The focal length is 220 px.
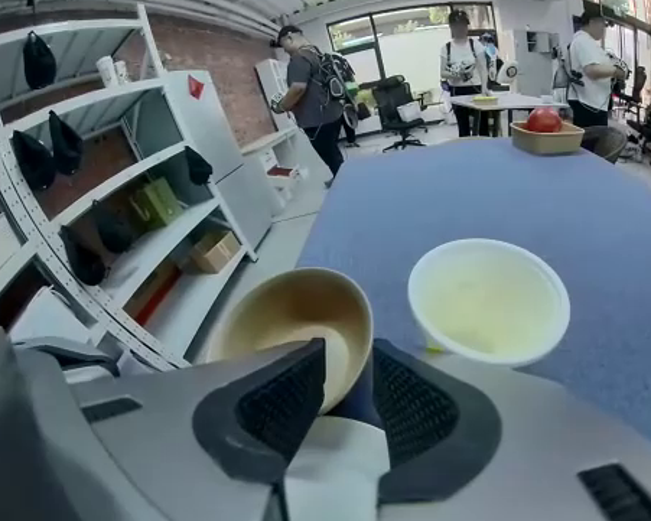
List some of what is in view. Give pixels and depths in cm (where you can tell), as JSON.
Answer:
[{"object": "cup", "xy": [488, 298]}, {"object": "plate", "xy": [337, 461]}, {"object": "bowl", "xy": [293, 316], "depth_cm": 20.3}]

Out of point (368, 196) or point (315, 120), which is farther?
point (315, 120)

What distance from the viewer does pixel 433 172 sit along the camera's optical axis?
37.0 centimetres

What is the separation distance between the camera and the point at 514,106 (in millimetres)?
872

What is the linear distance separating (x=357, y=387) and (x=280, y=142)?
111.04 inches

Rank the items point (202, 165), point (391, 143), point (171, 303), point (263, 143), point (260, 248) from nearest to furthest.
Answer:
point (202, 165), point (171, 303), point (260, 248), point (263, 143), point (391, 143)

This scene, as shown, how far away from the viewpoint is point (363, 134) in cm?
399.2

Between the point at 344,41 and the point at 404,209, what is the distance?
5.248m

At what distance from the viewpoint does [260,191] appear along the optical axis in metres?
1.990

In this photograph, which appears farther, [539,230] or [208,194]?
[208,194]

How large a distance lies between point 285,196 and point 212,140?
3.862ft

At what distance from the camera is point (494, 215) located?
23.4 centimetres

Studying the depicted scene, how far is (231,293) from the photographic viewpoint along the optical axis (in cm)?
159.3

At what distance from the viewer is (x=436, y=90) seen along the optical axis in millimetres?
3333

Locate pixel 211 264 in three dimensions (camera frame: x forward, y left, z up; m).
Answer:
(1.453, 0.791, -0.042)

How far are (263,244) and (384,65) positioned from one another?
441.2 centimetres

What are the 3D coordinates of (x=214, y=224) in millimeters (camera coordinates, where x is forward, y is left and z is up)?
(1614, 872, 265)

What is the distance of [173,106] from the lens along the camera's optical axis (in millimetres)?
1008
